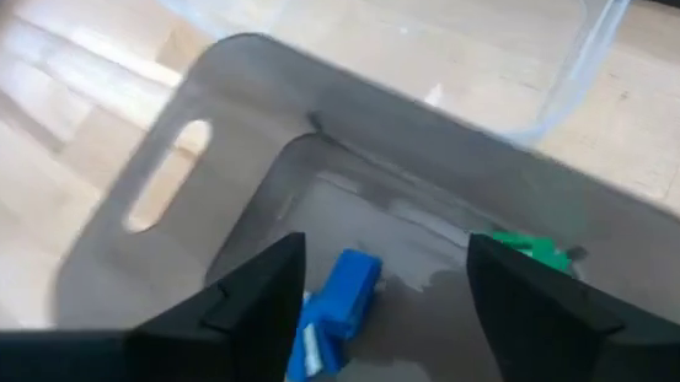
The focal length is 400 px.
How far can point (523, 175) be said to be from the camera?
0.451 ft

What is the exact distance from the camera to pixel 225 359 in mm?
58

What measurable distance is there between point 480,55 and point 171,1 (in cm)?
22.3

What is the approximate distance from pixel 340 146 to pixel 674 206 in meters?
0.165

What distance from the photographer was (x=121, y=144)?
0.272 metres

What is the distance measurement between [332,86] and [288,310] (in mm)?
100

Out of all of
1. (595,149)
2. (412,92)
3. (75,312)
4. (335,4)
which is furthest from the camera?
(335,4)

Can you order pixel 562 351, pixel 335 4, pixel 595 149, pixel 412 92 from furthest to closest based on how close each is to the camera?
pixel 335 4, pixel 412 92, pixel 595 149, pixel 562 351

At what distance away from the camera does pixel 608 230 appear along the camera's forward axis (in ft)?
0.442

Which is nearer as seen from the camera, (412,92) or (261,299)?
(261,299)

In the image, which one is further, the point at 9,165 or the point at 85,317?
the point at 9,165

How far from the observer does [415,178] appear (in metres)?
0.210

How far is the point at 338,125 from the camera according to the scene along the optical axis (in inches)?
8.35

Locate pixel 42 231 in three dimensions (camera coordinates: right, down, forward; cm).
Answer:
(-19.8, 2.7, 27.1)

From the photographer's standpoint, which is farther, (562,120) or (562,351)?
(562,120)

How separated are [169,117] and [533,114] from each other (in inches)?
6.89

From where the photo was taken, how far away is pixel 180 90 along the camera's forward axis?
0.541ft

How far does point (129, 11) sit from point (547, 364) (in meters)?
0.344

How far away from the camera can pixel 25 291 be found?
0.263 meters

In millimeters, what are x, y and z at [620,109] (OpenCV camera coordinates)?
(140, -41, 192)

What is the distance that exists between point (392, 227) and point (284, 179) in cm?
6.8

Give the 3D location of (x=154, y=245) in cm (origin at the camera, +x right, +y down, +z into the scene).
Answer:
(-8.6, 2.5, 18.9)

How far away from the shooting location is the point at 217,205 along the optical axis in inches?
8.43
